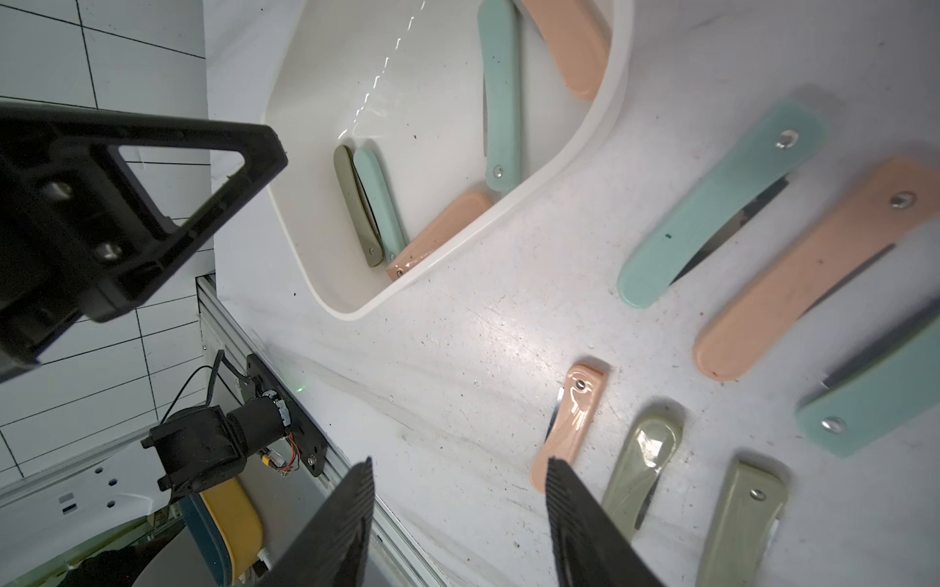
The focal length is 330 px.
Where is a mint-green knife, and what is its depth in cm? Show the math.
Location: (785, 139)
Endpoints: (697, 185), (740, 226)
Apparent size = √((740 - 697)² + (226 - 185)²) = 59 px
Actual size ≈ 2.5 cm
Depth = focal length · actual size / apparent size = 330 · 2.5 / 59 = 14.0 cm
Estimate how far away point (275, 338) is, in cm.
46.0
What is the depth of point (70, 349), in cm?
50.5
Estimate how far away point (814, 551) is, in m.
0.16
